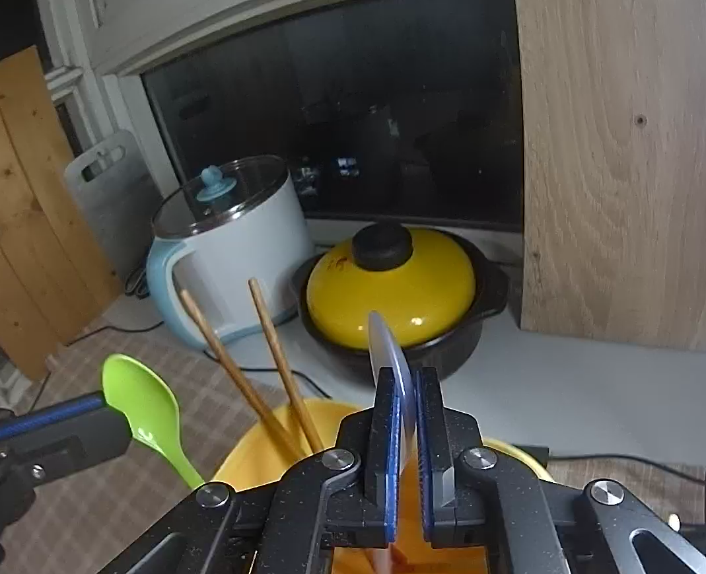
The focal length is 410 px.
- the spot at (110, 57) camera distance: 48 centimetres.
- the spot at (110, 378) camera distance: 12 centimetres.
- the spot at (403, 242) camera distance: 32 centimetres.
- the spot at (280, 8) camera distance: 36 centimetres.
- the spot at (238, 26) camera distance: 40 centimetres.
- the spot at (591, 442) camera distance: 26 centimetres.
